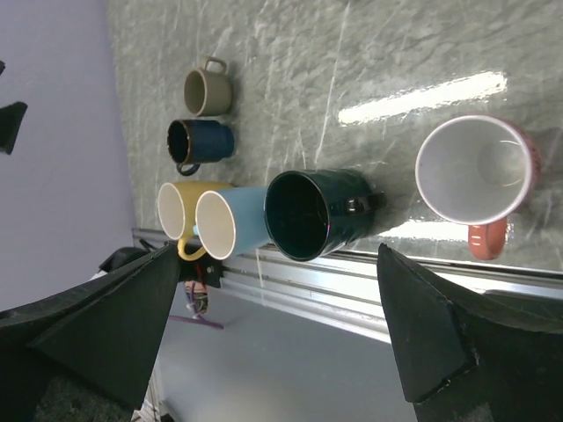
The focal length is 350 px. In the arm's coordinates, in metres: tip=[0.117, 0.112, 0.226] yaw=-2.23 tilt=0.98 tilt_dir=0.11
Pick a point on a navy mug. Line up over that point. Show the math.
Navy mug: at (198, 142)
Spot straight below the gripper: (422, 203)
Offset right in the image ≈ -0.329 m
Offset up in the image ≈ 0.030 m
Image right, in the arm's axes = (cos(yaw), sin(yaw)) = (cos(-2.23), sin(-2.23)) = (-0.612, -0.790)
Image up, in the arm's axes = (-sin(yaw), cos(yaw)) = (0.790, -0.612)
Move = offset right × image right + offset up × image up = -0.329 × (-0.612, -0.790) + 0.030 × (0.790, -0.612) = (0.225, 0.242) m
Target = tip + move = (0.117, 0.112) + (0.225, 0.242) = (0.342, 0.354) m
Distance to move = √(0.225² + 0.242²) = 0.330 m
Lined up already (within 0.02 m)? 0.330 ≥ 0.02, so no
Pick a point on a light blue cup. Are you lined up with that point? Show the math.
Light blue cup: at (233, 211)
Spot straight below the gripper: (422, 203)
Offset right in the image ≈ -0.202 m
Offset up in the image ≈ -0.038 m
Image right, in the arm's axes = (cos(yaw), sin(yaw)) = (cos(-2.23), sin(-2.23)) = (-0.612, -0.790)
Image up, in the arm's axes = (-sin(yaw), cos(yaw)) = (0.790, -0.612)
Move = offset right × image right + offset up × image up = -0.202 × (-0.612, -0.790) + (-0.038) × (0.790, -0.612) = (0.094, 0.183) m
Target = tip + move = (0.117, 0.112) + (0.094, 0.183) = (0.211, 0.295) m
Distance to move = √(0.094² + 0.183²) = 0.206 m
Lined up (within 0.02 m)? 0.206 ≥ 0.02, so no
